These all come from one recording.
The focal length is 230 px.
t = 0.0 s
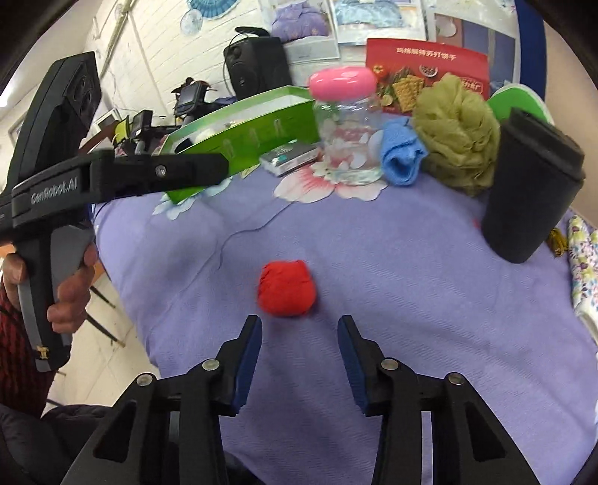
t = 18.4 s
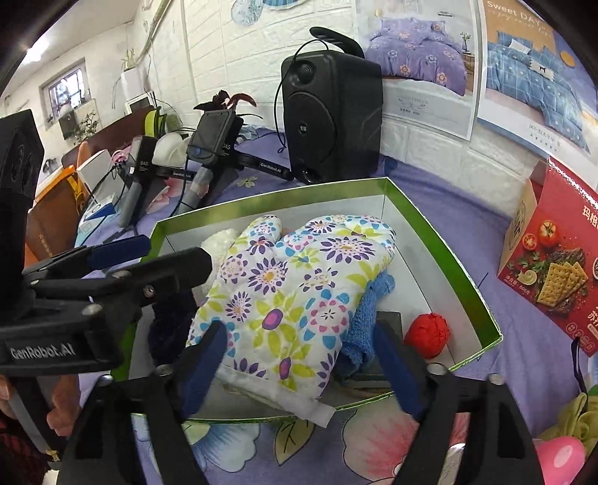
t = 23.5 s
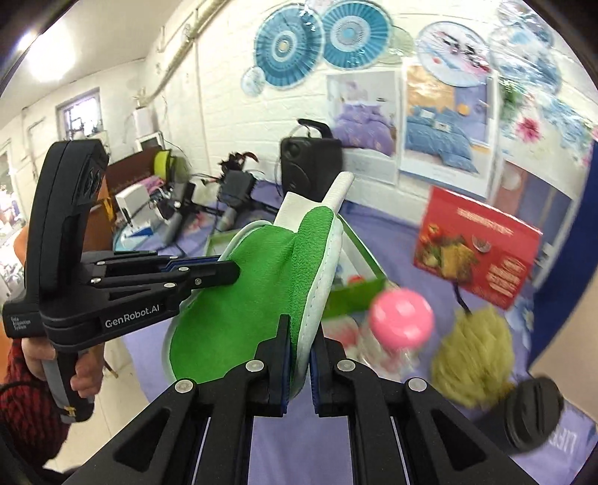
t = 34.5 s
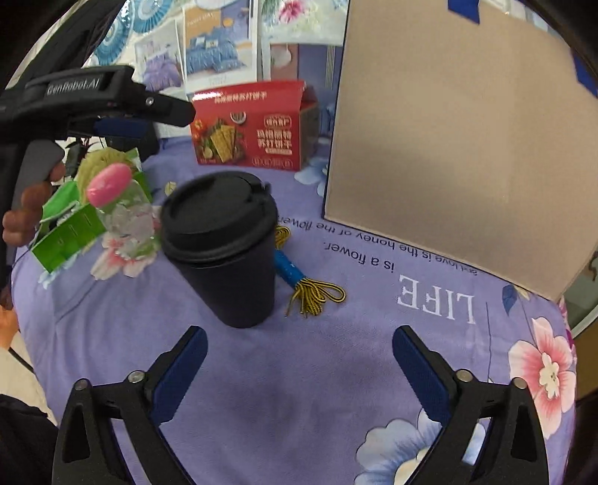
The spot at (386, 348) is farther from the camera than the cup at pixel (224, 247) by 3.4 in.
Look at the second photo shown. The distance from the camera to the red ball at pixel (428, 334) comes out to 6.3 in.
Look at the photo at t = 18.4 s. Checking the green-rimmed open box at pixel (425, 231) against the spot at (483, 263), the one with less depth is the green-rimmed open box at pixel (425, 231).
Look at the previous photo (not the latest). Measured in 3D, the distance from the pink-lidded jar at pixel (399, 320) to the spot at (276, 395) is 6.5 in.
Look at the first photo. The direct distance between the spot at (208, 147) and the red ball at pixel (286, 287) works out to 9.2 in.
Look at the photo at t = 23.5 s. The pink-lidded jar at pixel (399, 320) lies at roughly 7.7 in from the camera.
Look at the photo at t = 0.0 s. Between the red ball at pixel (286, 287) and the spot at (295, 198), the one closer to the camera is the red ball at pixel (286, 287).
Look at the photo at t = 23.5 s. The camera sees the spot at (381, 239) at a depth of 20.2 in.
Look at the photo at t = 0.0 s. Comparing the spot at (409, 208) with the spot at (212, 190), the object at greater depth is the spot at (212, 190).
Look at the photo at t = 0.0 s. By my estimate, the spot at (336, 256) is 7.6 in from the camera.
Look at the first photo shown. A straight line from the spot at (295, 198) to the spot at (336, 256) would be 3.6 in long.
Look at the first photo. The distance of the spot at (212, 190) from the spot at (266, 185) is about 3.2 in.
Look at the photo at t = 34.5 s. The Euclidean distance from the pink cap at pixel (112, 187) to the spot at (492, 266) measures 17.6 in.
